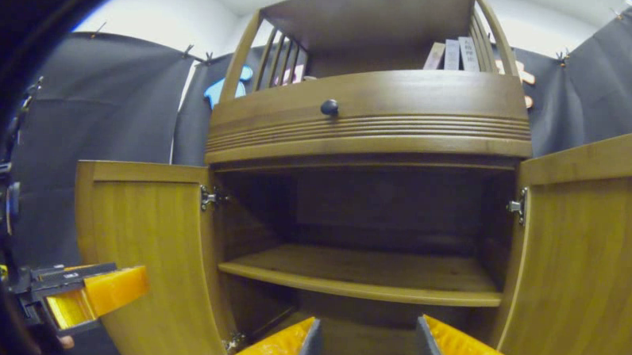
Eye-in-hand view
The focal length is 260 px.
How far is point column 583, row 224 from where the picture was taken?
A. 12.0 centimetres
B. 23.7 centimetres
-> A
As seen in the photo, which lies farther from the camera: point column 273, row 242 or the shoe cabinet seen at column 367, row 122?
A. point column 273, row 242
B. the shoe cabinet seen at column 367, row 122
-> A
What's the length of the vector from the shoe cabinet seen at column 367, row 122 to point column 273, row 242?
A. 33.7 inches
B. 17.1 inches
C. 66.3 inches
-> B
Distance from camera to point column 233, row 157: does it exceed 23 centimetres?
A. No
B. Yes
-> B
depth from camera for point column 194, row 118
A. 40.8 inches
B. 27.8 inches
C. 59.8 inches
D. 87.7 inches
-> A
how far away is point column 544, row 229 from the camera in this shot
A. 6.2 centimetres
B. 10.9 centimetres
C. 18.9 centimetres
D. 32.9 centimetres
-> C
